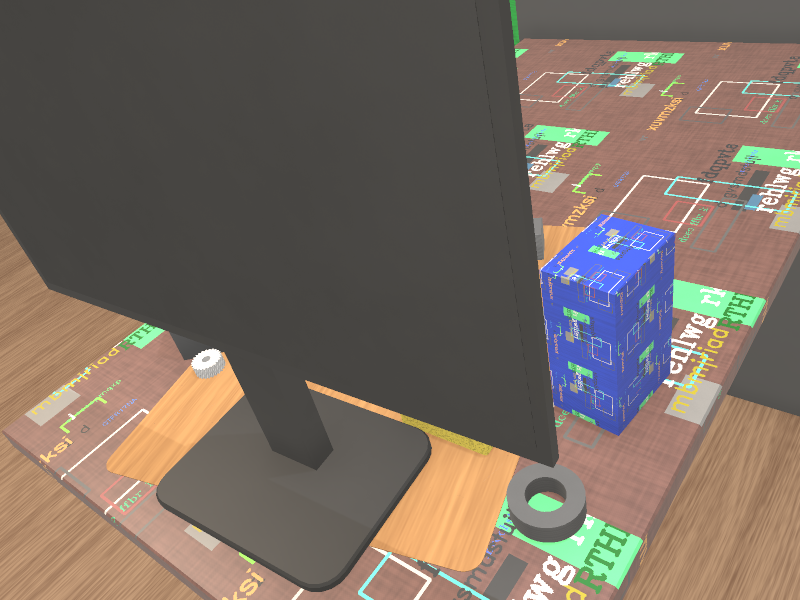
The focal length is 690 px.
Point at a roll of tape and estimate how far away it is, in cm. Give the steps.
Position in the image: (549, 521)
Endpoints: (508, 505), (585, 499)
Size in the image = sqrt((585 - 508)^2 + (505 - 499)^2) = 77 px
Real size: about 5.9 cm
Distance from the camera = focal length * real size / size in the image = 690 * 5.9 / 77 = 52.9 cm
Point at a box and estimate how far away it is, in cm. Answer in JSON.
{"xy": [609, 319], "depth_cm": 51.0}
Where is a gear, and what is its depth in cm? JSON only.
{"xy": [208, 363], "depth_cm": 75.7}
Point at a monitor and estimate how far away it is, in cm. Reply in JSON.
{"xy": [293, 237], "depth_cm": 39.2}
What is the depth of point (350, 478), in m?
0.594
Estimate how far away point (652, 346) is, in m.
0.574
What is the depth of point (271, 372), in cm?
53.9
